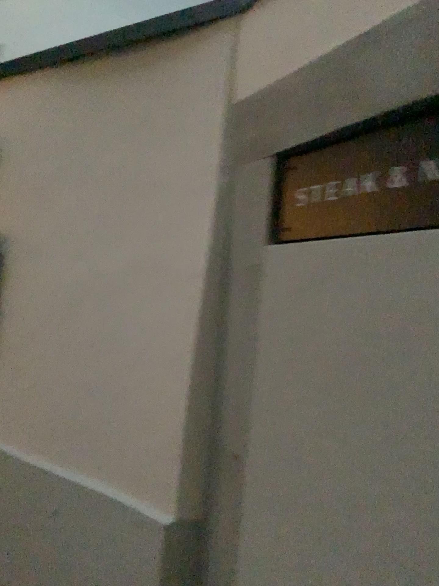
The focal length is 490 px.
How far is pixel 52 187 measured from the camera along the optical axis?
2338 millimetres

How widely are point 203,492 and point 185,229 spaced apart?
952 millimetres

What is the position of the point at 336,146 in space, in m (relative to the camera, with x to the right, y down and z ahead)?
(0.34, -0.40, 1.41)

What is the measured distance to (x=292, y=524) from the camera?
134 centimetres

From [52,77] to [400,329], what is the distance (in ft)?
7.01

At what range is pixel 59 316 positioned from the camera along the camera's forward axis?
2191mm

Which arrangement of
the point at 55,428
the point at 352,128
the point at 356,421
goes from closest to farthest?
1. the point at 356,421
2. the point at 352,128
3. the point at 55,428

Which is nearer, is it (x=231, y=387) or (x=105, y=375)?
(x=231, y=387)

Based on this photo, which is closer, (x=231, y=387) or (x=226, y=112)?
(x=231, y=387)

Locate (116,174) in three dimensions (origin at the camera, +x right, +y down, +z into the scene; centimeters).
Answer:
(-44, -49, 213)

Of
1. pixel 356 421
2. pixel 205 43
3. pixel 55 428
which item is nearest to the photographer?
pixel 356 421

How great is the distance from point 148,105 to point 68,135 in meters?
0.49

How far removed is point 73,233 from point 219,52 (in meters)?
1.00

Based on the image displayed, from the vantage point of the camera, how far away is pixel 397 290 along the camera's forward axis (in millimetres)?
1102

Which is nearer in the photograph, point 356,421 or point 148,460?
point 356,421

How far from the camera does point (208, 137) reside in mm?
1844

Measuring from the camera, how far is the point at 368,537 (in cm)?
111

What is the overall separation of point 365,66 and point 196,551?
1637mm

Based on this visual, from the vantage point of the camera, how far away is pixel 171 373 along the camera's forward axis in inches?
69.7

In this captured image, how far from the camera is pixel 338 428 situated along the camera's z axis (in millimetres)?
1220

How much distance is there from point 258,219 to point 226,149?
1.10ft

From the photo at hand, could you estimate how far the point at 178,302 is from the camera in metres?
1.81

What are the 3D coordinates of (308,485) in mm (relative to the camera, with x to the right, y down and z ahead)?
(238, 525, 1295)
